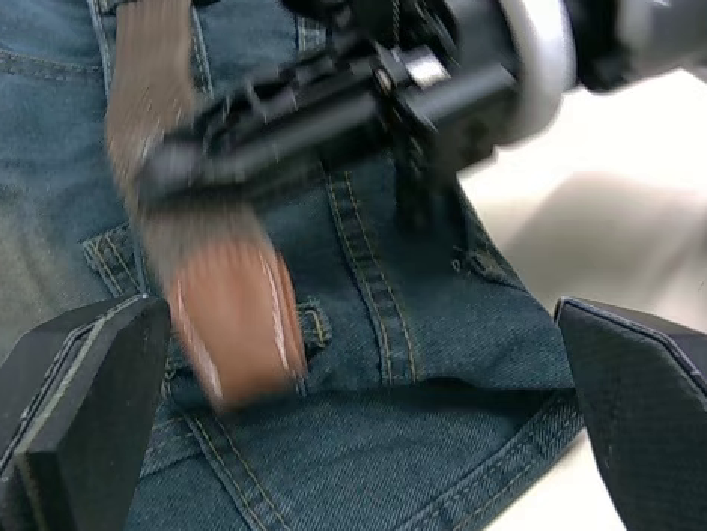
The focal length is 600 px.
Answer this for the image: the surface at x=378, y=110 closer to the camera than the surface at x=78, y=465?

no

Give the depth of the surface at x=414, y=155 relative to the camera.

about 154 mm

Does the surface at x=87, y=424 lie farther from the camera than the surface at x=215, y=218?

no

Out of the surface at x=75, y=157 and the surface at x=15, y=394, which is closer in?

the surface at x=15, y=394

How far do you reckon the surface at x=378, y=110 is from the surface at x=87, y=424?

about 109 mm

